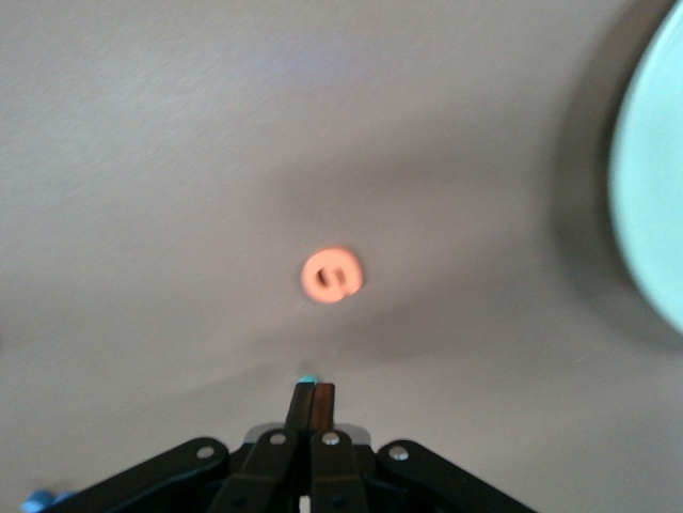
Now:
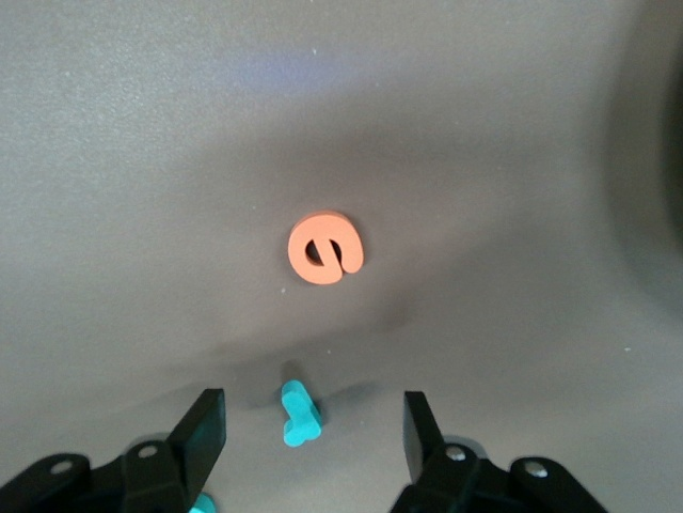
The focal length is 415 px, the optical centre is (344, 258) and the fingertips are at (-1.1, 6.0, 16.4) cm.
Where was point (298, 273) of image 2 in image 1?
[310, 293]
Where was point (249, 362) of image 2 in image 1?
[273, 360]
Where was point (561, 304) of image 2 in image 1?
[521, 322]
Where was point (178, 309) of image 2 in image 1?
[221, 318]
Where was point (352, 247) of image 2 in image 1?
[352, 274]
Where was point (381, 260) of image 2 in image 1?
[373, 284]
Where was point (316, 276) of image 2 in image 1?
[324, 296]
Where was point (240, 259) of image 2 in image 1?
[268, 281]
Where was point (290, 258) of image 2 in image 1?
[305, 282]
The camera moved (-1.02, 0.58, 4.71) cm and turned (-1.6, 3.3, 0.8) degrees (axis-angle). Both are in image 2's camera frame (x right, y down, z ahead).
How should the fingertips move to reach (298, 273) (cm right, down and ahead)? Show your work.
Same point in image 1: (310, 293)
Lens distortion: small, but the point shifts too little to triangulate reliably
Estimated depth ≈ 14.6 cm
Right of the camera = (x - centre x) · depth / focal length = (298 - 344) · 14.6 / 415 = -1.6 cm
Down from the camera = (y - centre y) · depth / focal length = (273 - 258) · 14.6 / 415 = 0.5 cm
Offset = (right, down, depth) - fingertips = (-1.6, 0.5, 14.6) - (-1.1, 6.0, 16.4) = (-0.5, -5.5, -1.8) cm
Would the fingertips close on that exact spot? no
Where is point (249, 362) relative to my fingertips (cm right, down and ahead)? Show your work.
Same point in image 1: (273, 360)
Lens distortion: small, but the point shifts too little to triangulate reliably
Estimated depth ≈ 16.4 cm
Right of the camera = (x - centre x) · depth / focal length = (249 - 344) · 16.4 / 415 = -3.8 cm
Down from the camera = (y - centre y) · depth / focal length = (362 - 258) · 16.4 / 415 = 4.1 cm
Offset = (right, down, depth) - fingertips = (-3.8, 4.1, 16.4) - (-1.1, 6.0, 16.4) = (-2.7, -1.9, 0.0) cm
Would the fingertips close on that exact spot? no
